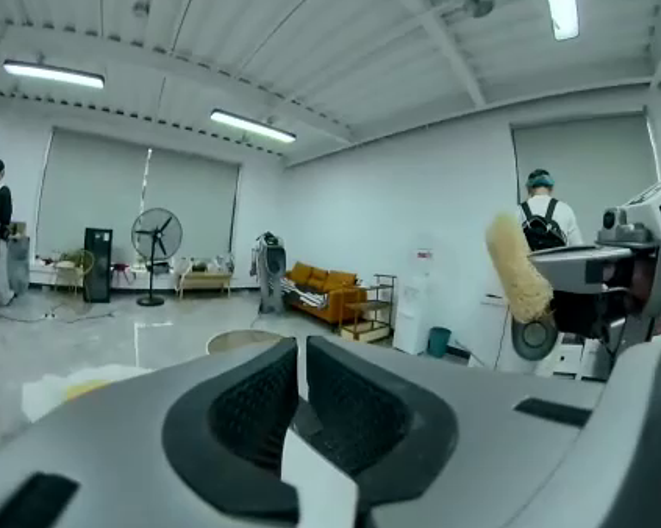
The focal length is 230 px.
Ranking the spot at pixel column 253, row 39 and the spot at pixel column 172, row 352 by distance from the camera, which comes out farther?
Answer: the spot at pixel column 172, row 352
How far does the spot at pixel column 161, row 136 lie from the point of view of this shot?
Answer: approx. 9.2 feet
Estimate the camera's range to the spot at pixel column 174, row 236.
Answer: approx. 9.6 feet
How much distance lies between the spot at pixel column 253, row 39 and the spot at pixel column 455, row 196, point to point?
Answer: approx. 8.5 feet
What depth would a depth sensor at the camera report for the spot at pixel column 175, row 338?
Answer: approx. 6.9 feet
